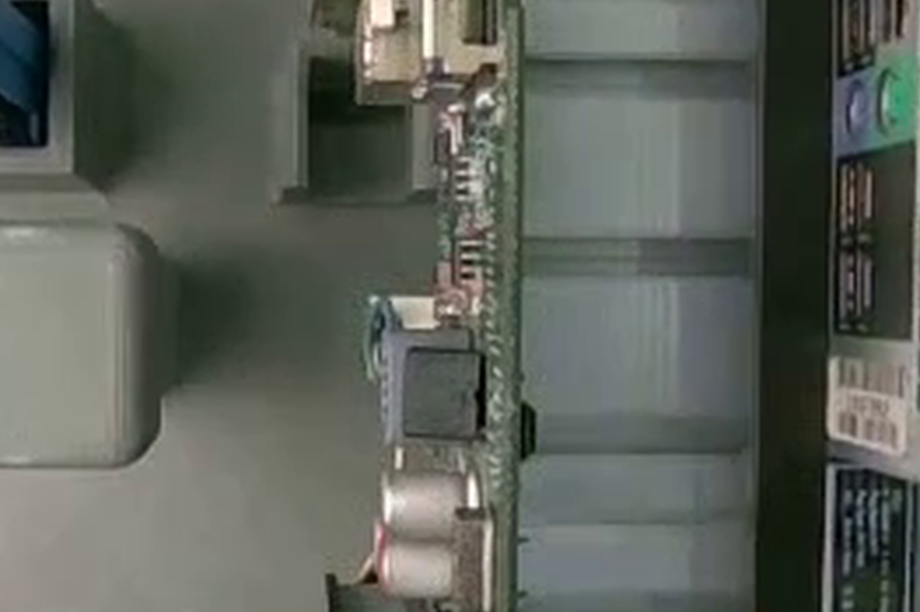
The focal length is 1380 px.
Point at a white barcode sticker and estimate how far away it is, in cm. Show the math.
Pixel: (869, 396)
Opposite edges: (869, 361), (869, 449)
Span in the image = 449 - 361 = 88 px
Real span ≈ 1.7 cm
Distance from the camera = focal length · real span / span in the image = 1380 · 1.7 / 88 = 26.7 cm
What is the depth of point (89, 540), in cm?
30.3
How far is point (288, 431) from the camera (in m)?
0.303
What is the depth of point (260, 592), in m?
0.304
